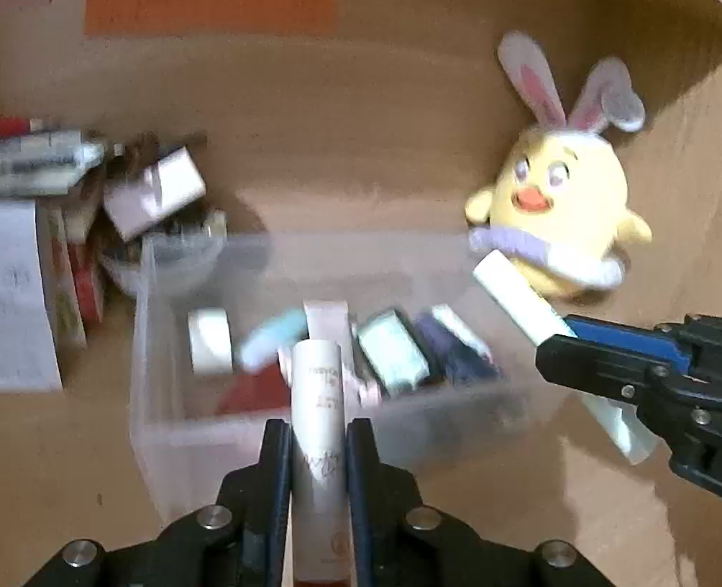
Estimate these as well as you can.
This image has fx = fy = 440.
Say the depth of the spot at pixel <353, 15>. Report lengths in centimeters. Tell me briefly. About 33.7 cm from the camera.
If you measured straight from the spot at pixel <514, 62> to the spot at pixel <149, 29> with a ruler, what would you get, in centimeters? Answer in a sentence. That's roughly 34.9 cm.
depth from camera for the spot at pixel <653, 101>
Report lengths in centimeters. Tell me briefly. Looks like 37.0 cm.
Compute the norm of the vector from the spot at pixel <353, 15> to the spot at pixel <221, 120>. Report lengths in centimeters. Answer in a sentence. It comes to 15.0 cm.
